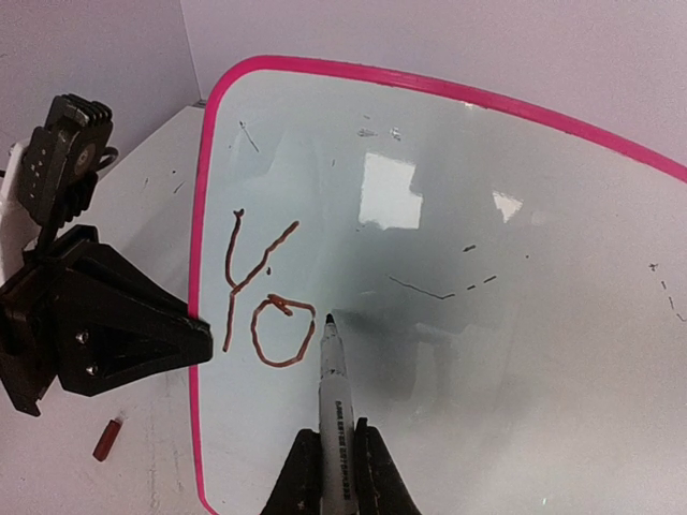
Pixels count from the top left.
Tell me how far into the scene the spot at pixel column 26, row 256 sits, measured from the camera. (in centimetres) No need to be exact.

It's about 14 centimetres away.

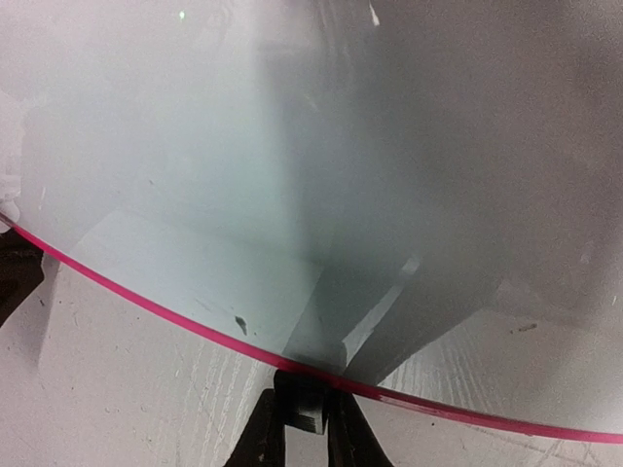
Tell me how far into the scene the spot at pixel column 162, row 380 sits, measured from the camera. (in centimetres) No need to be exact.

It's about 13 centimetres away.

